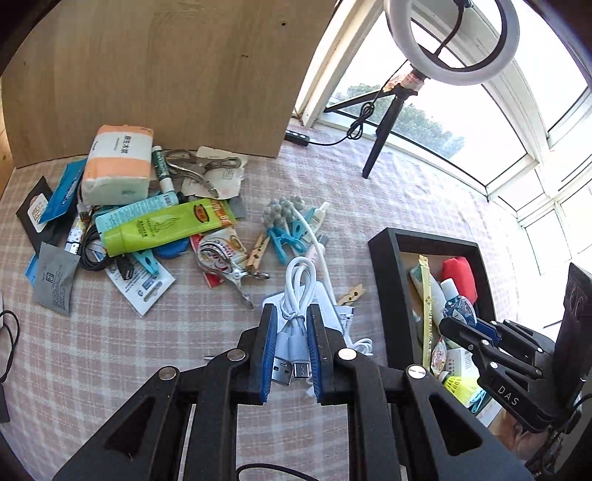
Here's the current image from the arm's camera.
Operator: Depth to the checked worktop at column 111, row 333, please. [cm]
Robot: Roughly 16.8 centimeters from the viewpoint.
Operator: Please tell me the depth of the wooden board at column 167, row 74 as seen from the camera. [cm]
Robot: Roughly 18.2 centimeters.
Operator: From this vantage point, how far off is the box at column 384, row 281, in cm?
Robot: Approximately 28.7 centimeters.
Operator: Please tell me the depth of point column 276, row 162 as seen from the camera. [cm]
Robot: 32.9 centimeters from the camera.
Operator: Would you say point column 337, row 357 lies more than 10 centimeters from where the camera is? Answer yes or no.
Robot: No.
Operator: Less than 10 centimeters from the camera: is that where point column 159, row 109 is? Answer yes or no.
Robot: No.
